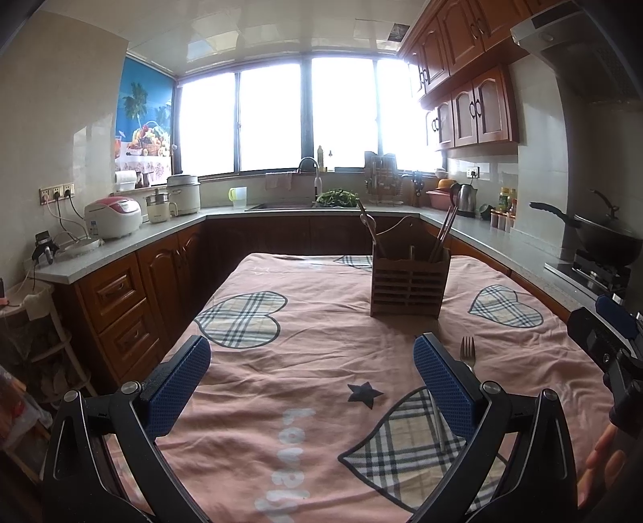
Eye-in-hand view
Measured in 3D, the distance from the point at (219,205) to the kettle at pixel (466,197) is 2.00 meters.
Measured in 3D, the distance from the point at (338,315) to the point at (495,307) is 0.36 meters.
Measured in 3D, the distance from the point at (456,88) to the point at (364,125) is 1.01 meters.
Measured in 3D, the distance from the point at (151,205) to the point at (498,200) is 2.24 meters.
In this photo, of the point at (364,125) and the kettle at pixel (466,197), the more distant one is the point at (364,125).
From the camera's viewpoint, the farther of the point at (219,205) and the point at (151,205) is the point at (219,205).
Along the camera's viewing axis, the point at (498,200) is 1.22 meters out.
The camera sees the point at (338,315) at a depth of 0.46 meters.
